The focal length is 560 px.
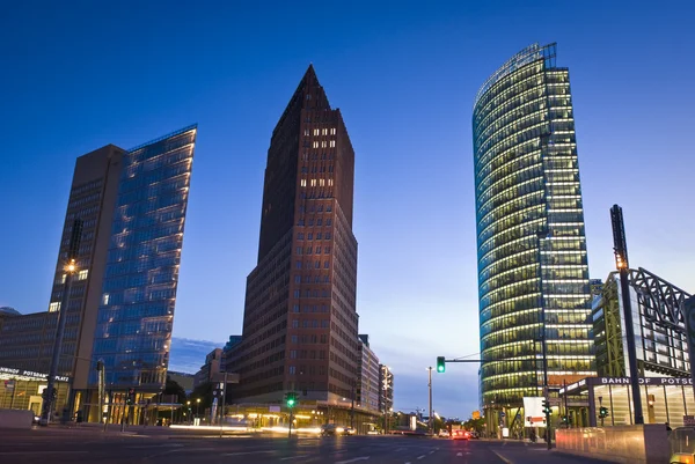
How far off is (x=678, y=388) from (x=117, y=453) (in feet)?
226

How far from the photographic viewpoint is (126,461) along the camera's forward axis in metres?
17.2

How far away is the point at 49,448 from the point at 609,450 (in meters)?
24.9

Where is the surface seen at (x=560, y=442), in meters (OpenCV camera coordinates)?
(16.45, 16.32, 43.59)

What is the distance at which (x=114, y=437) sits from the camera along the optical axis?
36594 mm

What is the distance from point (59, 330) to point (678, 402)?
73.4 m

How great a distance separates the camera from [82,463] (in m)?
15.2

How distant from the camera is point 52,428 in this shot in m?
44.2

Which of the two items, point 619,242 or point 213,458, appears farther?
point 619,242

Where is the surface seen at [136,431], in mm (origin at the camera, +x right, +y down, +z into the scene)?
(-22696, 21390, 60469)

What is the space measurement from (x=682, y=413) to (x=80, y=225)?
7748 cm

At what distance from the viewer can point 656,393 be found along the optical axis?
70250 millimetres

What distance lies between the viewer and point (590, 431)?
32.2 meters

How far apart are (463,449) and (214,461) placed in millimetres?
30756

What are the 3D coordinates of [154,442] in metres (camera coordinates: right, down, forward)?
(-11.10, 12.13, 32.41)

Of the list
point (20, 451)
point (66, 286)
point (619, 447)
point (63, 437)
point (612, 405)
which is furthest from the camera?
point (612, 405)

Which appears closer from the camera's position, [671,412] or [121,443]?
[121,443]

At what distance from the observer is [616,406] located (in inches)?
3022

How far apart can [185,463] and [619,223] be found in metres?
23.7

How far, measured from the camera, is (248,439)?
1922 inches

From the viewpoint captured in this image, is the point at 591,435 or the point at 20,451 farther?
the point at 591,435

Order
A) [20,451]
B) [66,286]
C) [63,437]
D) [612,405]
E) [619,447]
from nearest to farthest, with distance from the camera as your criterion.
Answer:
1. [20,451]
2. [619,447]
3. [63,437]
4. [66,286]
5. [612,405]

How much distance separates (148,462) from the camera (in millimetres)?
17156
